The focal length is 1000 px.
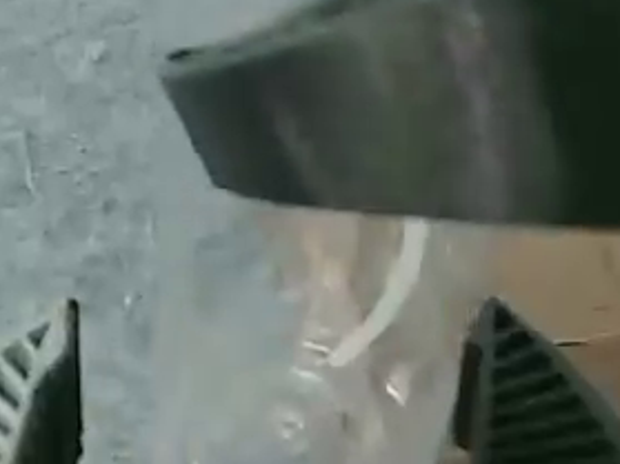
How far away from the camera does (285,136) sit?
0.296 ft

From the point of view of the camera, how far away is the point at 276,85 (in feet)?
0.289

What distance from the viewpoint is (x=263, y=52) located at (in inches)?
3.50

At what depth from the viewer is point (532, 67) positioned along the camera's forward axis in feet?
0.224

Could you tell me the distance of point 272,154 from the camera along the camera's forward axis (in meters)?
0.094

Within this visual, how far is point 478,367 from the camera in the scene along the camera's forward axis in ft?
0.387

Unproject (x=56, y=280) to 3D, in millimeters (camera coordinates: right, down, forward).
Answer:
(-94, 19, 367)

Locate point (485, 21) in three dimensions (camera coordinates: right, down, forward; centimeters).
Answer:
(1.2, -1.4, 6.9)

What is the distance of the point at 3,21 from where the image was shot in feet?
1.636

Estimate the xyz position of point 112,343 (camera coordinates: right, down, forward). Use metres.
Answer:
(-0.069, 0.039, 0.346)

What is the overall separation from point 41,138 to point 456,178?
0.374 m

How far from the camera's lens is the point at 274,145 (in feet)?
0.303

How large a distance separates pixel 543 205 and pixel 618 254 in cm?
32.5

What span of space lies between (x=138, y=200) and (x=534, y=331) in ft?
0.958

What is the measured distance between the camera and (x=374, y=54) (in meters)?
0.077
